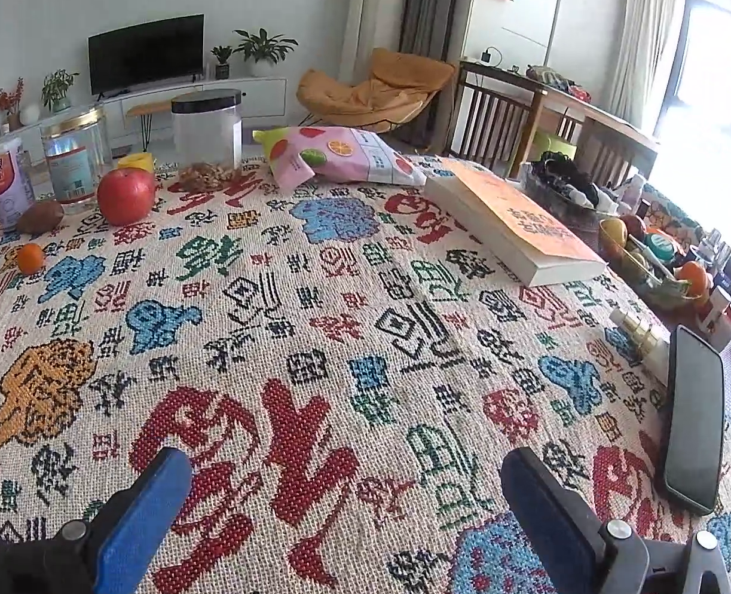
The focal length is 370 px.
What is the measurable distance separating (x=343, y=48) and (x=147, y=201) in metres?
2.714

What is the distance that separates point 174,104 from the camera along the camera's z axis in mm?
337

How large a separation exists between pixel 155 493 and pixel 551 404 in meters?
0.239

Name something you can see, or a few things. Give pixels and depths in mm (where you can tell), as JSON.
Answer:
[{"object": "snack bag", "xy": [338, 157], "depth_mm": 411}, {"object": "book", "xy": [514, 226], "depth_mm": 344}, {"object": "fruit basket", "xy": [648, 267]}, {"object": "phone", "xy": [694, 418]}]

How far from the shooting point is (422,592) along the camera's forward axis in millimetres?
126

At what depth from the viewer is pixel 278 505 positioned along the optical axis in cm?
15.2

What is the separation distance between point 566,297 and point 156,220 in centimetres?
42.4

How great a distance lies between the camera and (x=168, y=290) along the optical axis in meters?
0.255

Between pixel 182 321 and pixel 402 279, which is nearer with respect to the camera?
pixel 182 321

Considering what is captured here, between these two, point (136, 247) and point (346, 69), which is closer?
point (136, 247)

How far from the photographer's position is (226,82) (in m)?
2.138

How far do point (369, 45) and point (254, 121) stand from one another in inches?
38.78

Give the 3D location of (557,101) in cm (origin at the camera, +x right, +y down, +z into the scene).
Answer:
(94.4, -99.1, 145.2)

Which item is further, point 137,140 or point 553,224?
point 137,140

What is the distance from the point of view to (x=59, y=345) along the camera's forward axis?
0.199 m

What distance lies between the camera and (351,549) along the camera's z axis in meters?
0.140

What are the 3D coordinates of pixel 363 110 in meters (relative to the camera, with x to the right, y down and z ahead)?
(0.000, -0.905, 1.623)

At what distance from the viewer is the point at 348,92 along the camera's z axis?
1.912 metres
